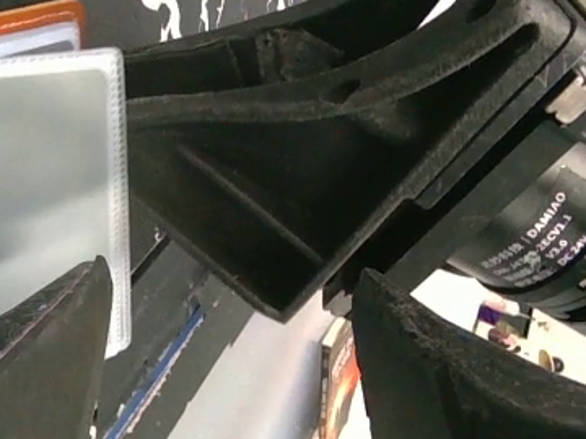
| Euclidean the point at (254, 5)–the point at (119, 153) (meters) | 0.167 |
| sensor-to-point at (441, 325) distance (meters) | 0.111 |
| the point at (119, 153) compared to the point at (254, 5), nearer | point at (119, 153) |
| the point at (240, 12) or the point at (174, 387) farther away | point at (174, 387) |
